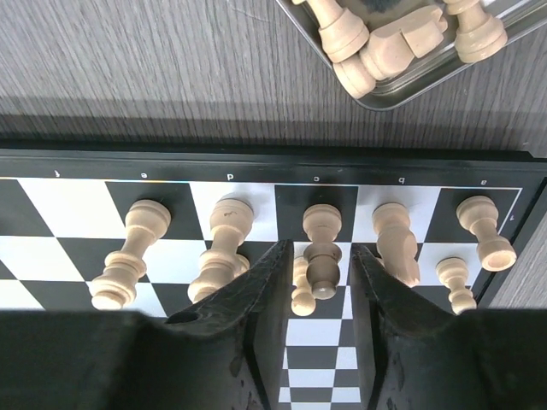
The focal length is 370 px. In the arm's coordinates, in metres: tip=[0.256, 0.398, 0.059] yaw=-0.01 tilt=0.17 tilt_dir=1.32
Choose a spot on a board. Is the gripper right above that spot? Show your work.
Board: pixel (49, 196)
Where the gripper would land: (319, 247)
Offset right in the picture ≈ -0.116 m
Offset up in the picture ≈ 0.009 m
Picture right, in the arm's axes = (cos(yaw), sin(yaw)) = (cos(-0.01), sin(-0.01)) = (1.000, -0.010)
Picture up, in the arm's axes = (-sin(yaw), cos(yaw)) = (0.010, 1.000)
Move = offset right · picture right + offset up · picture up = -0.116 · (1.000, -0.010) + 0.009 · (0.010, 1.000) = (-0.116, 0.010) m
New position = tip + move = (0.256, 0.398) + (-0.116, 0.010) = (0.140, 0.408) m
Distance to move = √((-0.116)² + 0.010²) = 0.116 m
Lined up (within 0.02 m)? 0.116 ≥ 0.02, so no
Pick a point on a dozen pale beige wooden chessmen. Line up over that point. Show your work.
Dozen pale beige wooden chessmen: pixel (406, 38)
Where the gripper would land: (319, 247)
Offset right in the picture ≈ 0.029 m
Offset up in the picture ≈ 0.073 m
Picture right, in the arm's axes = (cos(yaw), sin(yaw)) = (cos(-0.01), sin(-0.01)) = (1.000, -0.010)
Picture up, in the arm's axes = (-sin(yaw), cos(yaw)) = (0.010, 1.000)
Move = offset right · picture right + offset up · picture up = 0.029 · (1.000, -0.010) + 0.073 · (0.010, 1.000) = (0.030, 0.073) m
New position = tip + move = (0.256, 0.398) + (0.030, 0.073) = (0.286, 0.471) m
Distance to move = √(0.030² + 0.073²) = 0.079 m
Lined up already (within 0.02 m)? 0.079 ≥ 0.02, so no
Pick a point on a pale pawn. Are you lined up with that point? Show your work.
Pale pawn: pixel (477, 213)
Where the gripper would land: (319, 247)
Offset right in the picture ≈ 0.069 m
Offset up in the picture ≈ 0.005 m
Picture right, in the arm's axes = (cos(yaw), sin(yaw)) = (cos(-0.01), sin(-0.01)) = (1.000, -0.010)
Picture up, in the arm's axes = (-sin(yaw), cos(yaw)) = (0.010, 1.000)
Move = offset right · picture right + offset up · picture up = 0.069 · (1.000, -0.010) + 0.005 · (0.010, 1.000) = (0.069, 0.004) m
New position = tip + move = (0.256, 0.398) + (0.069, 0.004) = (0.325, 0.402) m
Distance to move = √(0.069² + 0.004²) = 0.069 m
Lined up (within 0.02 m)? 0.069 ≥ 0.02, so no
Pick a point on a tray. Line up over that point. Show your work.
Tray: pixel (432, 70)
Where the gripper would land: (319, 247)
Offset right in the picture ≈ 0.043 m
Offset up in the picture ≈ 0.058 m
Picture right, in the arm's axes = (cos(yaw), sin(yaw)) = (cos(-0.01), sin(-0.01)) = (1.000, -0.010)
Picture up, in the arm's axes = (-sin(yaw), cos(yaw)) = (0.010, 1.000)
Move = offset right · picture right + offset up · picture up = 0.043 · (1.000, -0.010) + 0.058 · (0.010, 1.000) = (0.044, 0.058) m
New position = tip + move = (0.256, 0.398) + (0.044, 0.058) = (0.300, 0.456) m
Distance to move = √(0.044² + 0.058²) = 0.073 m
Lined up already (within 0.02 m)? 0.073 ≥ 0.02, so no
